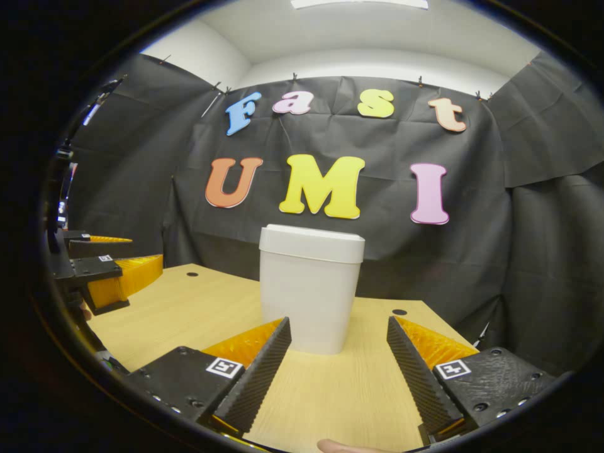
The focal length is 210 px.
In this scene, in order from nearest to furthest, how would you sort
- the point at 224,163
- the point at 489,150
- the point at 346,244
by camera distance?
the point at 346,244 → the point at 489,150 → the point at 224,163

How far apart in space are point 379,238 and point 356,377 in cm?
58.8

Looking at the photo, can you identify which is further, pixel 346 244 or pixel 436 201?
pixel 436 201

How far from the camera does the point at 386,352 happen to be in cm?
34.6

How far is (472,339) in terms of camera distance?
55.5cm

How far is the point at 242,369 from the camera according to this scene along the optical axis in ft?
0.22

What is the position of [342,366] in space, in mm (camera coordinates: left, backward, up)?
(-64, -310, -321)

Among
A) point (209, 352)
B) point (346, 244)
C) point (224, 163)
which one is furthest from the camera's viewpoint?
point (224, 163)

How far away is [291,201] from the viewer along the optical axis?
0.87 m

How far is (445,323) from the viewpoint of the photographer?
43.2cm

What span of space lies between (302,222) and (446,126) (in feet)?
2.85

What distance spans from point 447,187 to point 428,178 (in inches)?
3.54

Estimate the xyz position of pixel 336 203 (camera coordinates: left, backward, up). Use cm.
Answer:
(-14.1, -81.2, 10.7)

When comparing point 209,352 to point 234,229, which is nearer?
point 209,352

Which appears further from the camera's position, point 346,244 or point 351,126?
point 351,126

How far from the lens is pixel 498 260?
54.6cm

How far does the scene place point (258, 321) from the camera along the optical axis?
1.618 feet

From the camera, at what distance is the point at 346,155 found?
0.82 metres

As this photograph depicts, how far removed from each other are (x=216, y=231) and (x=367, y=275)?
2.418 ft

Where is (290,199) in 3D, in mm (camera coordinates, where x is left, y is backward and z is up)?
(50, -869, 134)

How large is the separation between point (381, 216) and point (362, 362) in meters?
0.60

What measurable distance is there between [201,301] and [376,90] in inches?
53.18

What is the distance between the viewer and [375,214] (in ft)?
2.50
